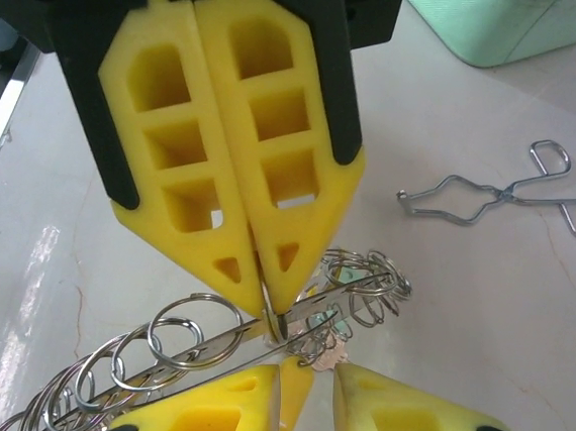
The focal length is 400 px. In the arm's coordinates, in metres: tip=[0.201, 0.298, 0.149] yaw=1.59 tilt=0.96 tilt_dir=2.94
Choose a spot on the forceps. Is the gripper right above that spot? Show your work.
Forceps: at (500, 194)
Going straight down, the gripper lands at: (230, 413)
Error right in the picture ≈ 0.213 m
Error up in the picture ≈ 0.176 m
Picture right, in the arm's axes = (cos(yaw), sin(yaw)) = (cos(1.59), sin(1.59)) = (-0.019, 1.000)
Picture up, in the arm's axes = (-sin(yaw), cos(yaw)) = (-1.000, -0.019)
Move = error right · picture right + error up · picture up = 0.213 · (-0.019, 1.000) + 0.176 · (-1.000, -0.019) = (-0.180, 0.210) m
Target = tip + move = (0.201, 0.298) + (-0.180, 0.210) = (0.021, 0.508) m
Distance to move = √((-0.180)² + 0.210²) = 0.277 m
Lined up (within 0.02 m)? 0.277 ≥ 0.02, so no
